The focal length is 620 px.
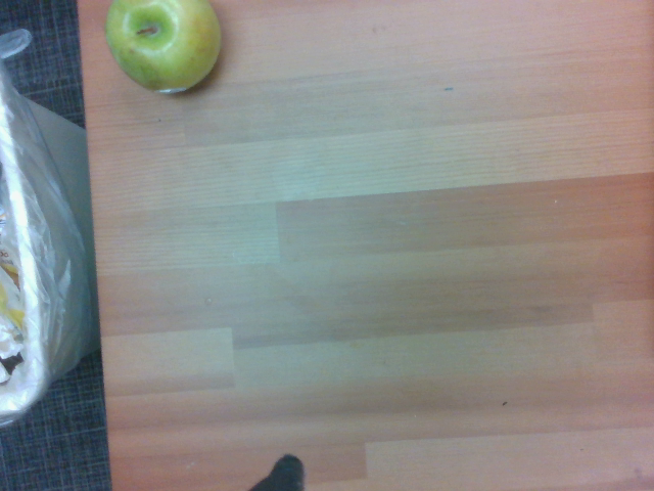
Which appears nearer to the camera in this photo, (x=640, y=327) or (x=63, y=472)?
(x=640, y=327)

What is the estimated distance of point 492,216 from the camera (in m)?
0.436

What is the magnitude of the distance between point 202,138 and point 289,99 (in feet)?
0.223

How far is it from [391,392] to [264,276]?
12.2cm

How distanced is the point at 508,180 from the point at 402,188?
0.074m

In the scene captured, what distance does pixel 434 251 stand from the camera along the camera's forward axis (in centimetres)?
43.8

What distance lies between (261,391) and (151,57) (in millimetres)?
236

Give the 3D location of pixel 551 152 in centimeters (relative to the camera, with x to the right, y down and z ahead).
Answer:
(15.7, -6.6, 43.6)

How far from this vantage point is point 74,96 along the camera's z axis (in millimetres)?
1172

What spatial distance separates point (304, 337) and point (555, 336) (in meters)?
0.176

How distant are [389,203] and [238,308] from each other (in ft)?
0.430

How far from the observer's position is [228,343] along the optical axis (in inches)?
17.36

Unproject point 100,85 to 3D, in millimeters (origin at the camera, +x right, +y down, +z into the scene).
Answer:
(-161, -116, 446)

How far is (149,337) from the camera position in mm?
443

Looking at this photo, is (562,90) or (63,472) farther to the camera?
(63,472)

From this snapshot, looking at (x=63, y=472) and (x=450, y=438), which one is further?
(x=63, y=472)

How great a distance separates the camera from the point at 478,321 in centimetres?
43.7

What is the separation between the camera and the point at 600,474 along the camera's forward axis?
0.434m

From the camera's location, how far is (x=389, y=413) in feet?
1.440

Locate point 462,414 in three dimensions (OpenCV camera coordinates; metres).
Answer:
(0.096, 0.118, 0.438)

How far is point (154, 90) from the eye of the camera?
0.418 metres
